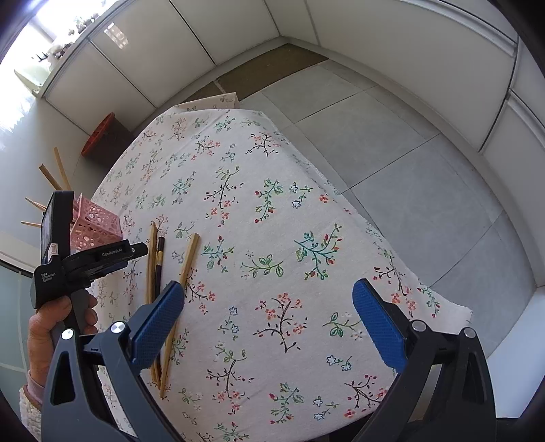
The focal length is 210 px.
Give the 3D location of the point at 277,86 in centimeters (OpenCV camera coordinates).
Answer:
(3.4, -57.8, 73.7)

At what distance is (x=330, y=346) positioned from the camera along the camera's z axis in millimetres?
157

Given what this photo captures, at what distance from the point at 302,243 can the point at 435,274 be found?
1.201 feet

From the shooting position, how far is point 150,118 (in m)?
0.96

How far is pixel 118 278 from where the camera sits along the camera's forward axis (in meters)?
0.29

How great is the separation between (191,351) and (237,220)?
0.16 m

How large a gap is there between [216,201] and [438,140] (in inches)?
24.43

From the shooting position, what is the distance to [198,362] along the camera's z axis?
0.19 metres

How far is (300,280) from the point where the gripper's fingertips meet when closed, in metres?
0.07

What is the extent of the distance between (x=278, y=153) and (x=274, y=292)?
164 millimetres

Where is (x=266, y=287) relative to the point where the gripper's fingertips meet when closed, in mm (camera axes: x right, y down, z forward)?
(-4, 24, 68)

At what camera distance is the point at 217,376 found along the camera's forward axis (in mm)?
178

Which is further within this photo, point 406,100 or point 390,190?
point 406,100

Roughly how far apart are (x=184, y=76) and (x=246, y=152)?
995mm

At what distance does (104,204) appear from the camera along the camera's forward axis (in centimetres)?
39.5

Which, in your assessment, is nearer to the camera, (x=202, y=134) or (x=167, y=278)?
(x=167, y=278)

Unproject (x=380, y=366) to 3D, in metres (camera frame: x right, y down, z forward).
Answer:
(0.098, 0.124, 0.133)

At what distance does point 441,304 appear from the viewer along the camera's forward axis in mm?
156

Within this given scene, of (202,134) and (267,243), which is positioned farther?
(202,134)

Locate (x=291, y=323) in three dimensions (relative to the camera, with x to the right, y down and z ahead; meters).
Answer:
(0.020, 0.090, 0.177)

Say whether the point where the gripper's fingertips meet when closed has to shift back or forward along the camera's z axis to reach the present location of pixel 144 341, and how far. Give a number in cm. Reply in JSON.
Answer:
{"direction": "back", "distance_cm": 6.6}

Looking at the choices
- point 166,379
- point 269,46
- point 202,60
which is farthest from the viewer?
point 269,46

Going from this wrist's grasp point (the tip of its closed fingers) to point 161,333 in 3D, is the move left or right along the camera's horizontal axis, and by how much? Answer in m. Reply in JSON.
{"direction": "left", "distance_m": 0.050}

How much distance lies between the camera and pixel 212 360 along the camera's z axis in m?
0.19

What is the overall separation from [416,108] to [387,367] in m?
0.70

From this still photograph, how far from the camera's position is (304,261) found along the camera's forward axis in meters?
0.19

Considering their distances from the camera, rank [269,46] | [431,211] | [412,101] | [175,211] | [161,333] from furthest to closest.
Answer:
[269,46]
[412,101]
[431,211]
[175,211]
[161,333]
